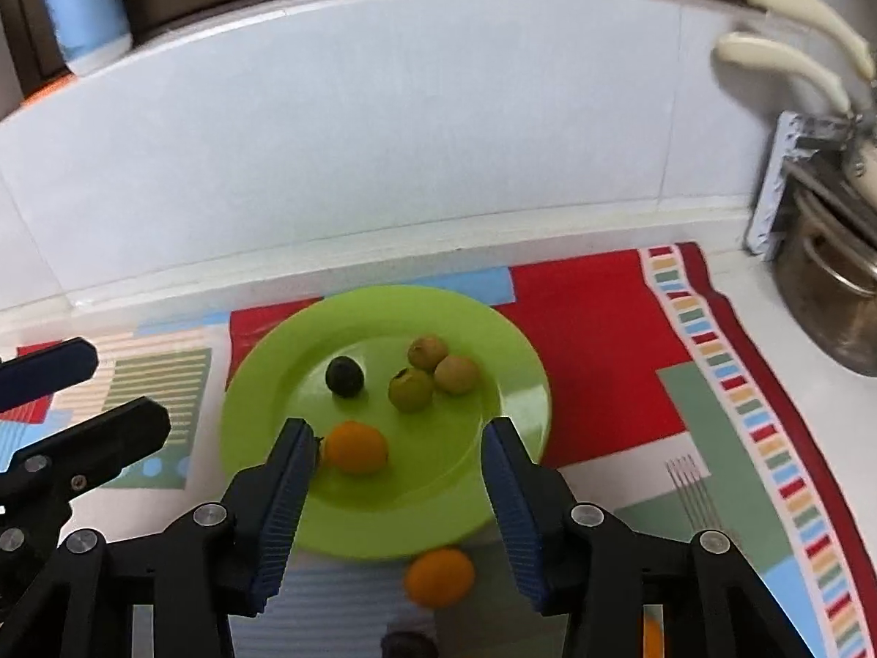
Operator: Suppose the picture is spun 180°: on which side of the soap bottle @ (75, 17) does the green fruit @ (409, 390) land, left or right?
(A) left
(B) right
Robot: A
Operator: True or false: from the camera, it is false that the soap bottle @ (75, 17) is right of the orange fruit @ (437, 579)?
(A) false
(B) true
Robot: B
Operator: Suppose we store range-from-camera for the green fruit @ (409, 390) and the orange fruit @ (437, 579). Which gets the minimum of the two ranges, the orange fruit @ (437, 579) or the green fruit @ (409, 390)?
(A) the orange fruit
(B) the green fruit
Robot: A
